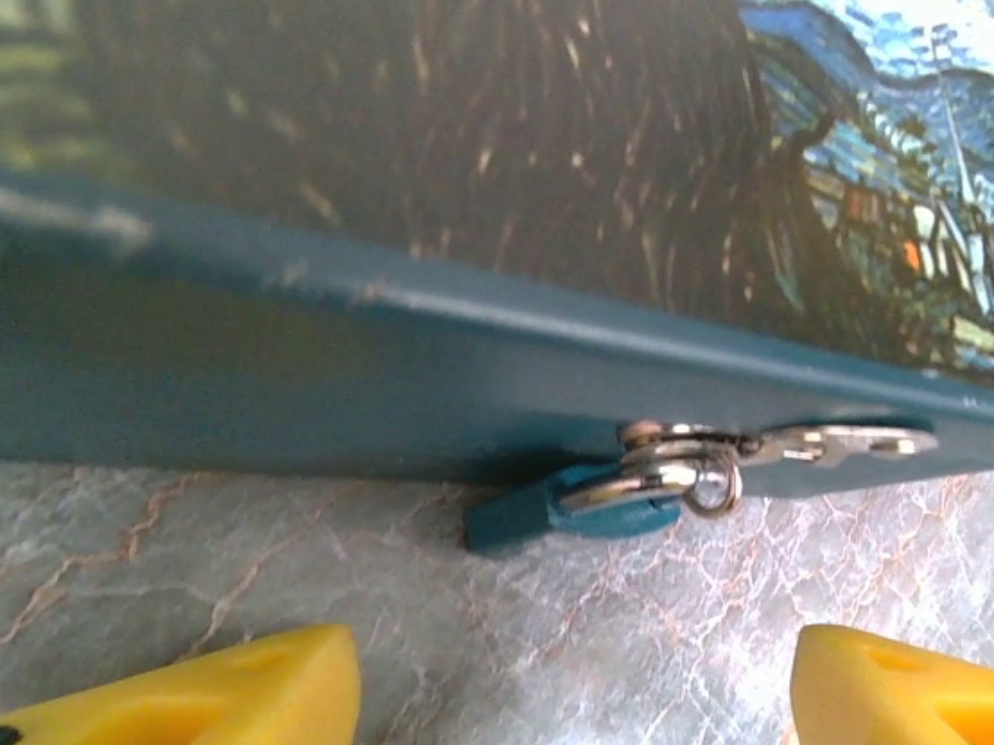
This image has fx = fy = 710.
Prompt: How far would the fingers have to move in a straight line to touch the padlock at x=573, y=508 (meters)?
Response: 0.020 meters.

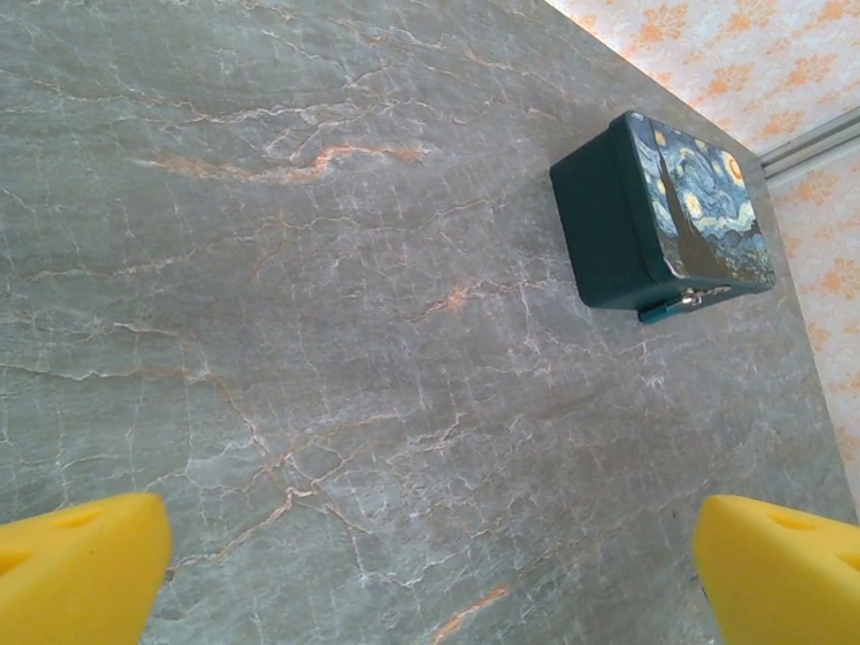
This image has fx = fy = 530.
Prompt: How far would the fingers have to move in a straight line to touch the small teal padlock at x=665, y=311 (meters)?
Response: 0.386 meters.

